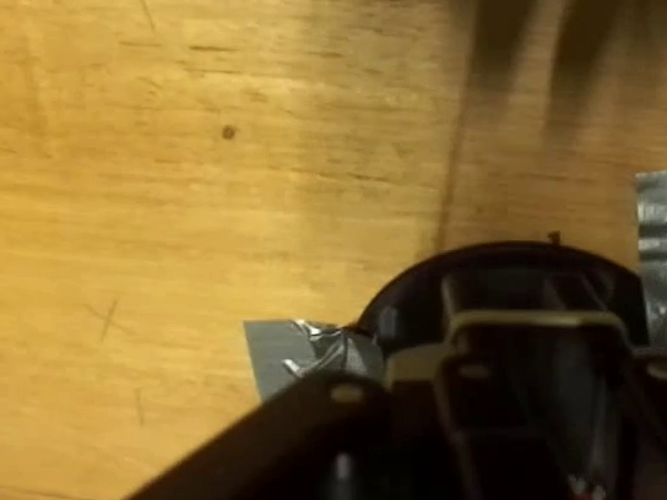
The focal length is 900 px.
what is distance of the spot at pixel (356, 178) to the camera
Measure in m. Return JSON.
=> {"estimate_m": 0.245}
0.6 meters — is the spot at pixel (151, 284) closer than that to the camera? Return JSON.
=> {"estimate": true}
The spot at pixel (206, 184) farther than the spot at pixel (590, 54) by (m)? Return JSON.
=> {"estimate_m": 0.041}
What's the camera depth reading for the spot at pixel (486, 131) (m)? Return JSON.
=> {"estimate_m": 0.230}
